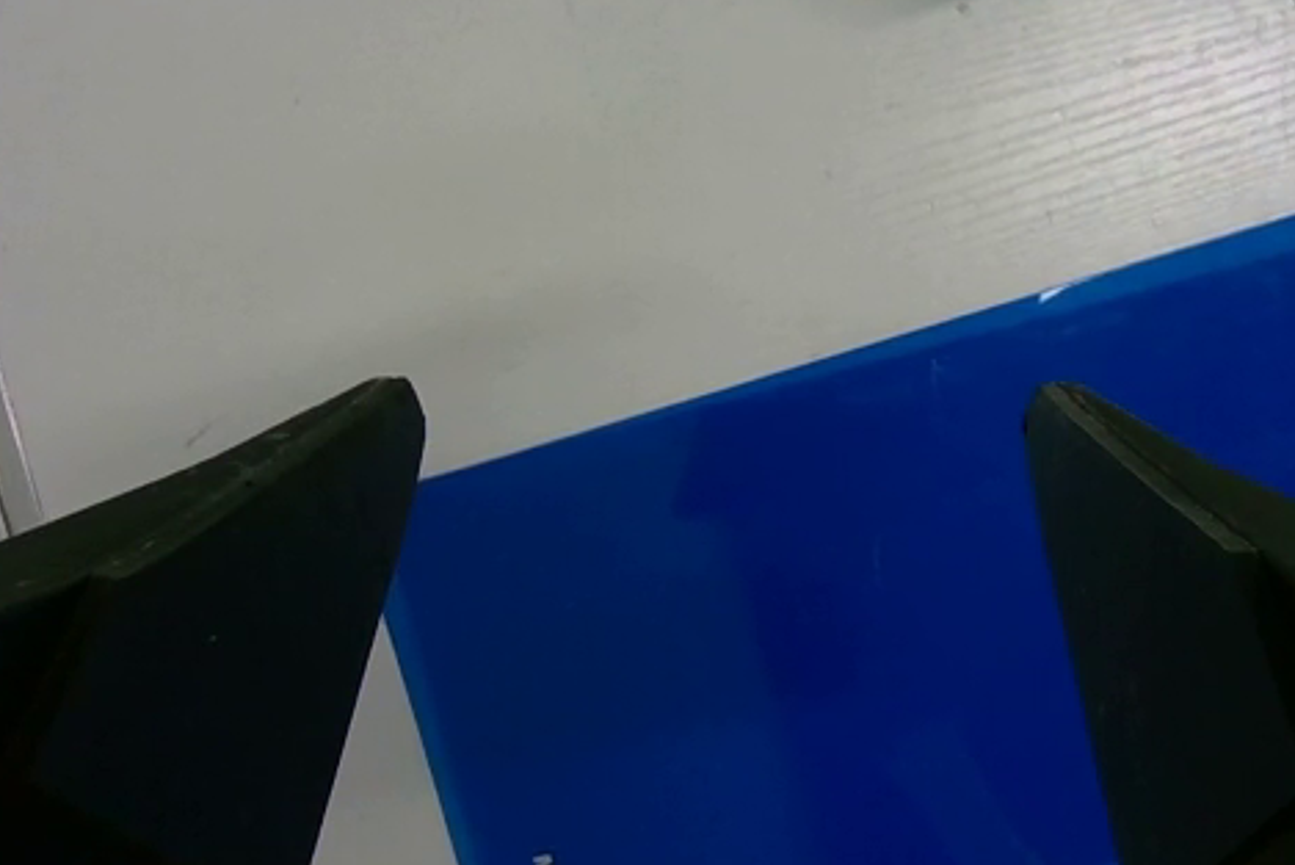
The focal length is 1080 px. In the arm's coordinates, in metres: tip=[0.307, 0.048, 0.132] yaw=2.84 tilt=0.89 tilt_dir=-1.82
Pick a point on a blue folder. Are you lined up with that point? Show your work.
Blue folder: pixel (733, 650)
Where the gripper would land if lowered straight down: (776, 349)
Offset right in the picture ~ -0.013 m
Offset up in the picture ~ -0.080 m
Picture right, in the arm's axes = (cos(yaw), sin(yaw)) = (cos(2.84), sin(2.84)) = (-0.955, 0.297)
Picture up, in the arm's axes = (-sin(yaw), cos(yaw)) = (-0.297, -0.955)
Move = offset right * picture right + offset up * picture up = -0.013 * (-0.955, 0.297) + (-0.080) * (-0.297, -0.955) = (0.036, 0.073) m
Goal = tip + move = (0.307, 0.048) + (0.036, 0.073) = (0.343, 0.121) m
Length of the move = sqrt(0.036**2 + 0.073**2) = 0.081 m
Lined up (within 0.02 m)? 0.081 >= 0.02, so no
